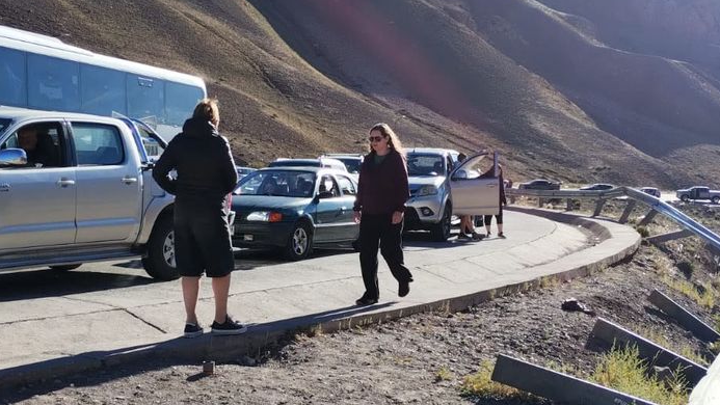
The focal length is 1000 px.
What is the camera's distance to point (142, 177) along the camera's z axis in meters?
10.6

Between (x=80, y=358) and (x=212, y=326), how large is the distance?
138cm

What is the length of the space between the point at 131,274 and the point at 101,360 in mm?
4908

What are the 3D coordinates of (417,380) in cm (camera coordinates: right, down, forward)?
(43, 135, 755)

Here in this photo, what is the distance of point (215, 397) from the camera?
6.43 metres

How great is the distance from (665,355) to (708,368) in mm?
396

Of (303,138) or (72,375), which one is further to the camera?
(303,138)

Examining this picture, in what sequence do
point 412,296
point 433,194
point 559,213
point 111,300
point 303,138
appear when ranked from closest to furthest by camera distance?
point 111,300 < point 412,296 < point 433,194 < point 559,213 < point 303,138

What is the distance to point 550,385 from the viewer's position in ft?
22.9

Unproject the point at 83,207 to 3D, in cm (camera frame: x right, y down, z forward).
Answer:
(-278, 5, 992)

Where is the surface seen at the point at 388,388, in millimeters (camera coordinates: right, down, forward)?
(198, 1330, 7100)

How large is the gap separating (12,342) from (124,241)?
10.4 ft

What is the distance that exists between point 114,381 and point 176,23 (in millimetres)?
67495

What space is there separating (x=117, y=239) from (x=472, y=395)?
471cm

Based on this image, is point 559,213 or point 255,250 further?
point 559,213

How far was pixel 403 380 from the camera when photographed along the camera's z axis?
749cm

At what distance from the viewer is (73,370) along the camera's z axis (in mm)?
6731

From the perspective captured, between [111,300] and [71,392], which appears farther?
[111,300]

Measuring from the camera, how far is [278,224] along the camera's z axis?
48.7ft

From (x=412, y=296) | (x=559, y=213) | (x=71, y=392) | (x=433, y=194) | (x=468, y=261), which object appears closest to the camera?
(x=71, y=392)

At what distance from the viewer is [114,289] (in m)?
10.3

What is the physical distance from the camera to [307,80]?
77116 mm

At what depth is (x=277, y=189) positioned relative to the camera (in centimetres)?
1615
